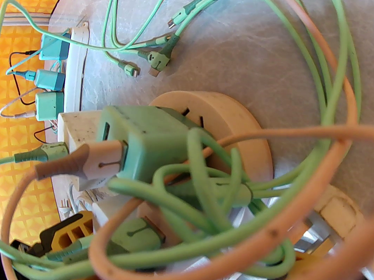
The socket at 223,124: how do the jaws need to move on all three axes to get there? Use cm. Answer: 0.8 right / 3.5 up / 4.9 forward
